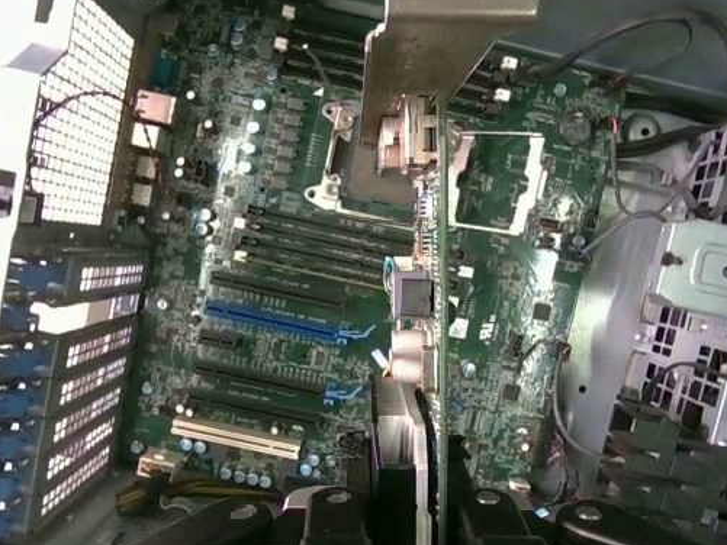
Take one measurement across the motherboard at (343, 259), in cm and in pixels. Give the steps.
True size ≈ 30.0 cm
Endpoints: (130, 222), (574, 299)
Size in the image = sqrt((574 - 130)^2 + (299 - 222)^2) = 451 px
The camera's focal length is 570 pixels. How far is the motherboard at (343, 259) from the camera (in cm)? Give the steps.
Distance from the camera = focal length * true size / size in the image = 570 * 30.0 / 451 = 37.9 cm
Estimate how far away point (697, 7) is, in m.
0.279
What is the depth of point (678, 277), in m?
0.307
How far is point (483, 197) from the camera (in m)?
0.382
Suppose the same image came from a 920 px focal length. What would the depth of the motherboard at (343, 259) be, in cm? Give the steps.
Distance from the camera = focal length * true size / size in the image = 920 * 30.0 / 451 = 61.2 cm
